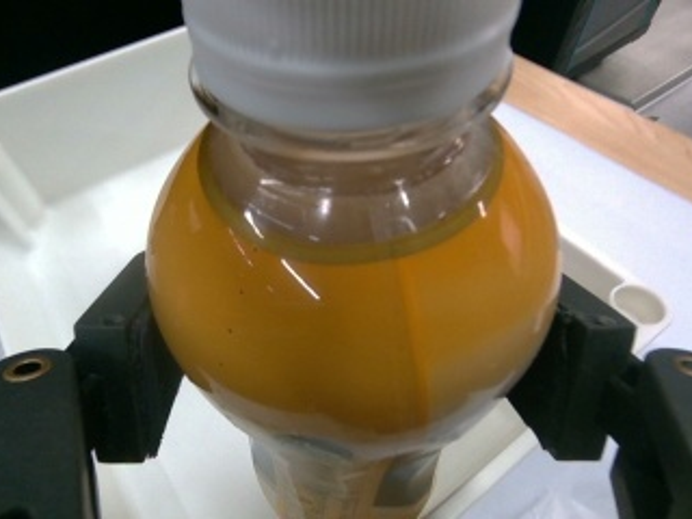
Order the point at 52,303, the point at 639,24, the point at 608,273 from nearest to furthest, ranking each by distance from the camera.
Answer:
the point at 608,273
the point at 52,303
the point at 639,24

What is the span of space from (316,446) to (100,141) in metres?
0.29

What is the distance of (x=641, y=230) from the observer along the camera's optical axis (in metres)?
0.30

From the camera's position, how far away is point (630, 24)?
1.64 m

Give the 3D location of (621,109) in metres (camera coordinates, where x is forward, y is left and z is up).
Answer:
(0.409, -0.228, 0.125)

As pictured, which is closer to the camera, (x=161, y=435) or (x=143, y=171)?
(x=161, y=435)

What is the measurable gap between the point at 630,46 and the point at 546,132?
1.86 m

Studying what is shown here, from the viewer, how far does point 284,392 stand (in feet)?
0.20

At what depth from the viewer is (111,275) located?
0.26 metres

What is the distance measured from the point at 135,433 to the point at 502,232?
6.3 cm

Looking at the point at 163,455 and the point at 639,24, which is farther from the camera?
the point at 639,24

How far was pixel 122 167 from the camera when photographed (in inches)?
12.19

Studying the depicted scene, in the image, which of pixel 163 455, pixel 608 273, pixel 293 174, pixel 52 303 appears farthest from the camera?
pixel 52 303

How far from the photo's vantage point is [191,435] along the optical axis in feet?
0.69

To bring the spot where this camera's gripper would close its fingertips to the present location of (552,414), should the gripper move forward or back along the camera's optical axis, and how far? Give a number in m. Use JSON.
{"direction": "back", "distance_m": 0.030}

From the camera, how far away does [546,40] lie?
1375 mm

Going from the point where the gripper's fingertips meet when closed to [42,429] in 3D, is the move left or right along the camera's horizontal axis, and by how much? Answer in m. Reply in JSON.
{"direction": "left", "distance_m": 0.035}

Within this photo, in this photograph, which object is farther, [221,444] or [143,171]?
[143,171]

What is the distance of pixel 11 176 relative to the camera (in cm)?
25.9

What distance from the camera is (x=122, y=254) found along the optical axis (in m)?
0.27

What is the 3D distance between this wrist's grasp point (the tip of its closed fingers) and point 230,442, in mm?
133

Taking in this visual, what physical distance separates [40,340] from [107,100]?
5.84 inches

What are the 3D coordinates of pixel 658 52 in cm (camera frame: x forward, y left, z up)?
(179.7, -112.9, 75.1)

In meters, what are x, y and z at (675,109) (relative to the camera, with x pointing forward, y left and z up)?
(1.570, -1.038, 0.476)

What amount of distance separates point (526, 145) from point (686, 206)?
10.3cm

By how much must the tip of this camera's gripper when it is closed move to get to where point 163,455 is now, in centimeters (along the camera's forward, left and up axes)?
(9.2, 8.1, -8.2)

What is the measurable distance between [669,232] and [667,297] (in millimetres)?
52
